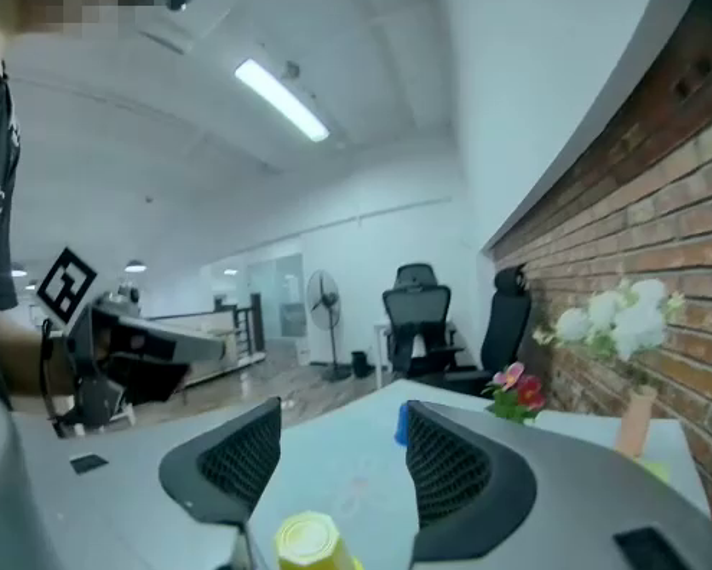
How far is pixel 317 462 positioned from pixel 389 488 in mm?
153

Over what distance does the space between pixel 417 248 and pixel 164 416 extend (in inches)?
137.94

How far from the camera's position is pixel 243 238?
398.3 cm

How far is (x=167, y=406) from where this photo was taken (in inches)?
69.83

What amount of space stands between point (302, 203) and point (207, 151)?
1.72 metres

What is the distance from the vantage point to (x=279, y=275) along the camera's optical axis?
3.79 metres

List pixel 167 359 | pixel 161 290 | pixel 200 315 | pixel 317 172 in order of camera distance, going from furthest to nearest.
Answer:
1. pixel 161 290
2. pixel 317 172
3. pixel 200 315
4. pixel 167 359

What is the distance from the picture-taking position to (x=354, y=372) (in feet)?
9.08

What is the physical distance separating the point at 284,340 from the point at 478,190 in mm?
3664

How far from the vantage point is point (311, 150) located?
3157 mm

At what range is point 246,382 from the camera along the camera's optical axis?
2.69m

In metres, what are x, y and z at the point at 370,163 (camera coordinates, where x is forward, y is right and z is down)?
(2.957, 0.218, -1.766)

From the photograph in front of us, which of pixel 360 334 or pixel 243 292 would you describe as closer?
pixel 360 334

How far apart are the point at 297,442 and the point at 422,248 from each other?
2.60 metres

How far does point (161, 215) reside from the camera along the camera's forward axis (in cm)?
370.5

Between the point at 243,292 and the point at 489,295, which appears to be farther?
the point at 243,292

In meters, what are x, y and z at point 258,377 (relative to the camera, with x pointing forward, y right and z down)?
(2.889, -1.453, 1.376)

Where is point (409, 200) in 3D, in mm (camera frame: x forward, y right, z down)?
(2748, 700, -1107)

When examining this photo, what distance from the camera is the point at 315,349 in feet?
10.85

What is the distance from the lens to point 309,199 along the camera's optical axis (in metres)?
3.38

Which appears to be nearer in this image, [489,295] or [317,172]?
[489,295]

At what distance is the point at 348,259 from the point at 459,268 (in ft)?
4.86

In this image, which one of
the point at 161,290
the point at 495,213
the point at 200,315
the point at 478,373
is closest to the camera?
the point at 478,373
